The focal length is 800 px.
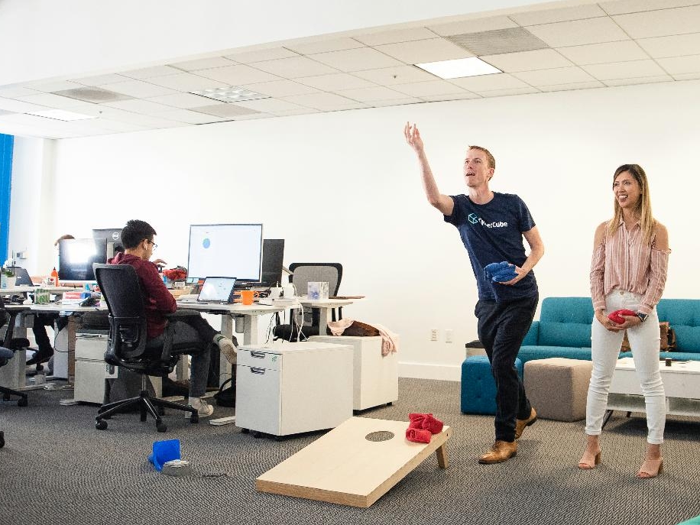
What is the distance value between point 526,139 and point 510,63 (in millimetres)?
1329

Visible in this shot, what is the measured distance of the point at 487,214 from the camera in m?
4.09

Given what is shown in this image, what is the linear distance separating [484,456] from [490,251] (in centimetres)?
108

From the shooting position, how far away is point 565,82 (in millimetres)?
7186

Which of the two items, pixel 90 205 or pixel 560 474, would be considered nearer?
pixel 560 474

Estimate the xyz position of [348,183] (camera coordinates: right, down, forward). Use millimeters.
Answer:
(-5, -878, 8898)

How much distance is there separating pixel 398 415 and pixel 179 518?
2.60m

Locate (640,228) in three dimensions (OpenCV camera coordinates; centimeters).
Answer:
(138, -16, 369)

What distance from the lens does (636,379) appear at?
209 inches

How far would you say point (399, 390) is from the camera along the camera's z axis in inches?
281

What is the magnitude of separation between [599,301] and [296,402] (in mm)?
1993

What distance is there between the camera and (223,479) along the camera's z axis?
3951mm

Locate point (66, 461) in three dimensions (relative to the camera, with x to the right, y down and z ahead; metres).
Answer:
(-1.47, 1.03, 4.38)

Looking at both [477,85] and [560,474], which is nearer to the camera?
[560,474]

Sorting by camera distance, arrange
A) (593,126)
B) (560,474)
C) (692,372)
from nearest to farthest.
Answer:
1. (560,474)
2. (692,372)
3. (593,126)

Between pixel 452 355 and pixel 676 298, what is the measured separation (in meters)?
2.33

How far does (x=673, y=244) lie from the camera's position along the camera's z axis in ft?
22.9

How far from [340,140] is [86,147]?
4116 millimetres

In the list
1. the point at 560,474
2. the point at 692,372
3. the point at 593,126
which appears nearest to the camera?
the point at 560,474

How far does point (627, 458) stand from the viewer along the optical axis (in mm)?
4304

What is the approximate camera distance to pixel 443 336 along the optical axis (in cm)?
821

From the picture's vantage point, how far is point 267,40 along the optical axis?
6.05 meters

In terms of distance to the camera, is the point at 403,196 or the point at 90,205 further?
the point at 90,205
